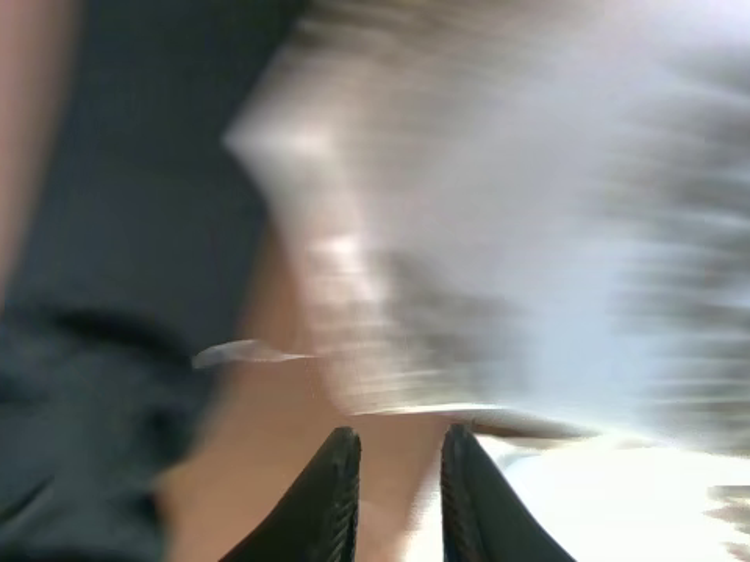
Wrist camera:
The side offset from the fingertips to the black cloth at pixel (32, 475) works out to 0.27 m left.
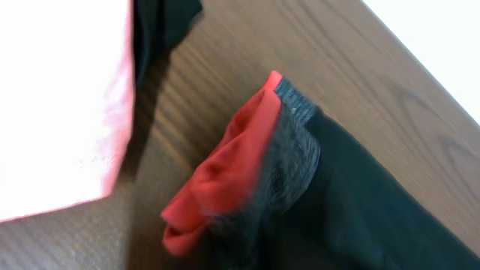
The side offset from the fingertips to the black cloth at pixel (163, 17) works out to 0.05 m left.
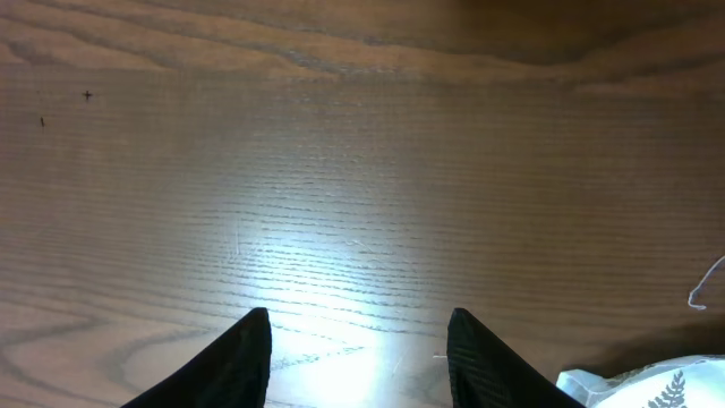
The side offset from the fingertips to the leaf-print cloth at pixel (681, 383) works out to 0.20 m right.
